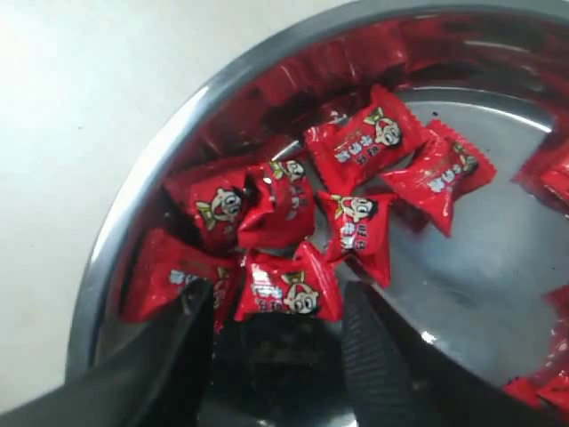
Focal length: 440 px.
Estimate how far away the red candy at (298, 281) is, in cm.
15.0
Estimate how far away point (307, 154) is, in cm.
16.7
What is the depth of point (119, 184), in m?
0.173
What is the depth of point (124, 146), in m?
0.175
